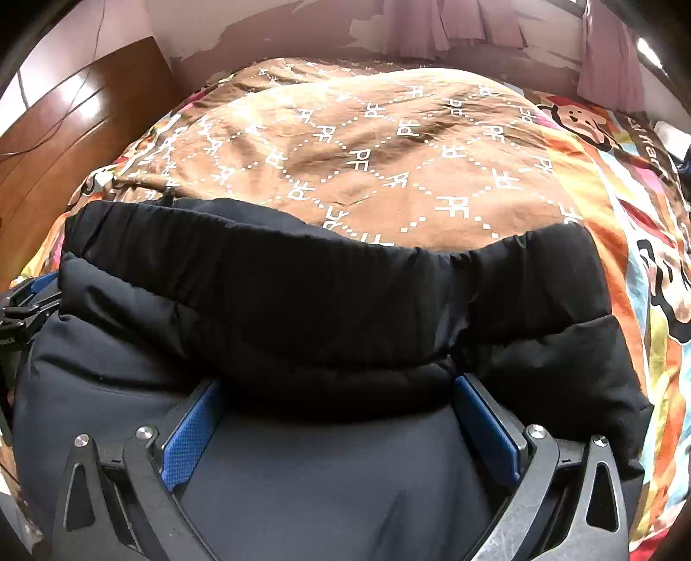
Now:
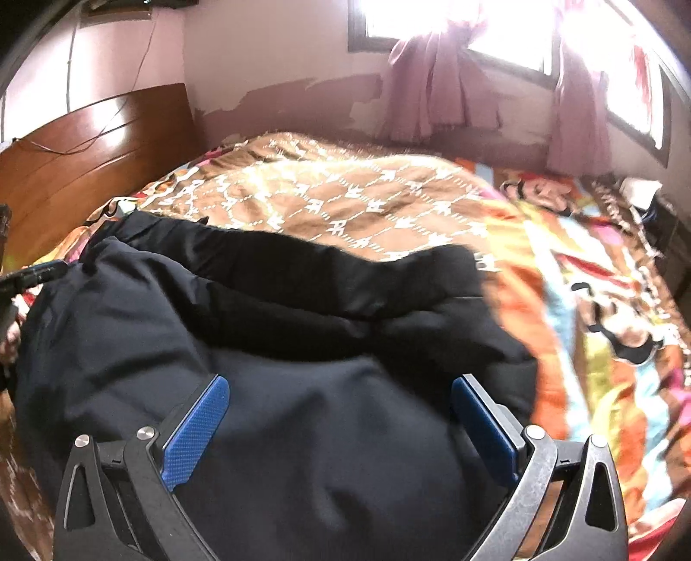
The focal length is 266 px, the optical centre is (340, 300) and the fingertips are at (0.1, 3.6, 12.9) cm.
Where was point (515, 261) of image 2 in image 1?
[600, 220]
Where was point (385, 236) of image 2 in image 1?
[429, 171]
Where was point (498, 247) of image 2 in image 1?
[574, 195]
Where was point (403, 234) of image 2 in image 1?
[454, 169]
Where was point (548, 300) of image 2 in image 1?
[631, 275]
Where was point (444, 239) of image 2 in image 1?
[509, 180]
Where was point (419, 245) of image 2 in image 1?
[478, 187]
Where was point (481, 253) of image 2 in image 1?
[565, 206]
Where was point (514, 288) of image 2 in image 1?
[605, 260]
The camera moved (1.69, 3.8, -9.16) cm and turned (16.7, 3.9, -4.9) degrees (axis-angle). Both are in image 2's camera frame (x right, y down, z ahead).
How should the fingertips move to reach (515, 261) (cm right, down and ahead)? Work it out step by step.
Match in image 1: (600, 220)
Lens distortion: too large to triangulate
Depth: about 25.9 cm
Right of the camera: about 20.5 cm
Down from the camera: about -4.6 cm
From the fingertips = (right, down, depth) - fingertips = (20.5, -4.6, 25.9) - (0.1, 3.6, 12.9) = (20.4, -8.2, 13.0) cm
Between the fingers? no
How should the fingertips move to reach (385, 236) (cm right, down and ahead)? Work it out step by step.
Match in image 1: (429, 171)
Lens distortion: too large to triangulate
Depth: about 34.2 cm
Right of the camera: about 5.9 cm
Down from the camera: about -8.5 cm
From the fingertips = (right, down, depth) - fingertips = (5.9, -8.5, 34.2) - (0.1, 3.6, 12.9) = (5.8, -12.1, 21.3) cm
Between the fingers? no
